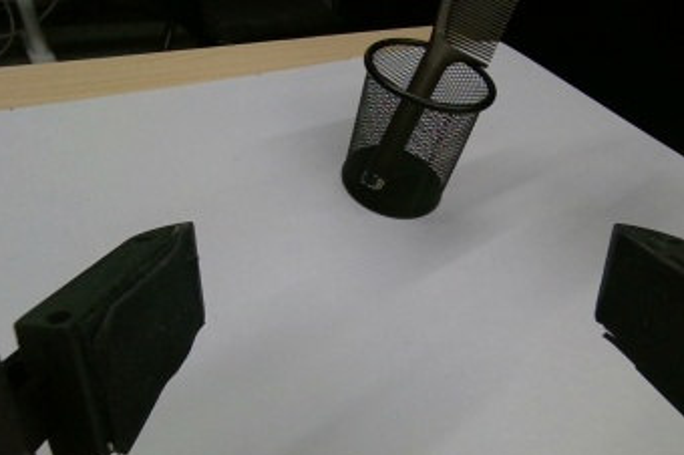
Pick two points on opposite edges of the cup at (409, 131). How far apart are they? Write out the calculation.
Actual size ≈ 7.4 cm
Edge pixels: (359, 110), (459, 152)
Apparent size = √((459 - 359)² + (152 - 110)²) = 108 px
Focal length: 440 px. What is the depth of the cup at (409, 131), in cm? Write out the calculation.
Depth = focal length · actual size / apparent size = 440 · 7.4 / 108 = 30.1 cm
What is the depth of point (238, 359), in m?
0.23
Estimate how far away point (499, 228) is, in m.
0.35
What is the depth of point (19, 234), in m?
0.25
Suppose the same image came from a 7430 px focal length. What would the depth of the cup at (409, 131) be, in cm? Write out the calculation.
Depth = focal length · actual size / apparent size = 7430 · 7.4 / 108 = 509.1 cm
